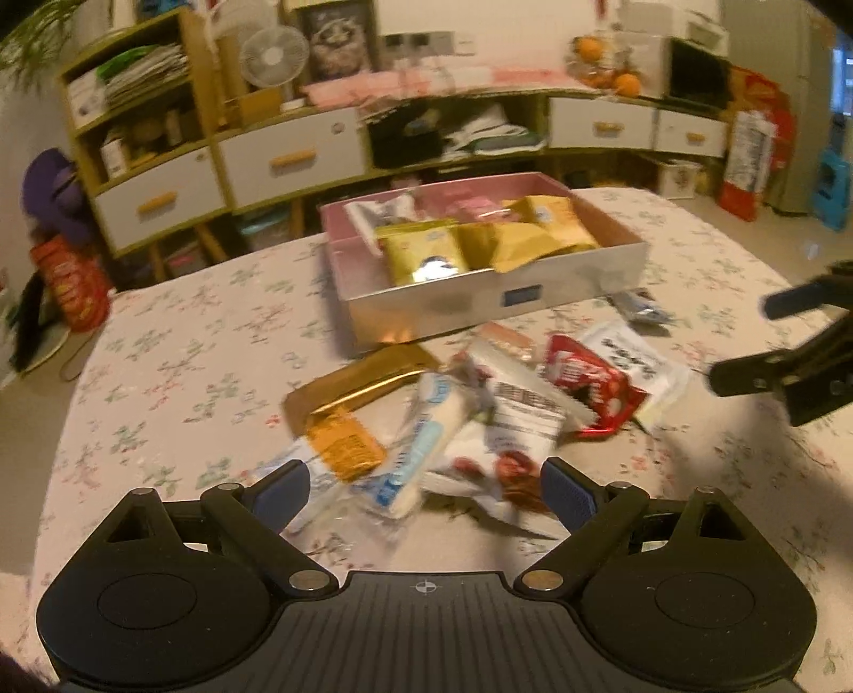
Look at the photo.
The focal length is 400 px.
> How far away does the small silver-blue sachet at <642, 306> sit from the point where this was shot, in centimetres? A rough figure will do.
27 centimetres
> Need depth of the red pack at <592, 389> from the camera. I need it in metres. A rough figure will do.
0.20 metres
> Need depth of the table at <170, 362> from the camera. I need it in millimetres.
299 millimetres
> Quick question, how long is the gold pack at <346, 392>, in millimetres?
106 millimetres
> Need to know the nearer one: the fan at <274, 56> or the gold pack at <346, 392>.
the gold pack
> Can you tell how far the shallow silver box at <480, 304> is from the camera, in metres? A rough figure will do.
0.28 metres
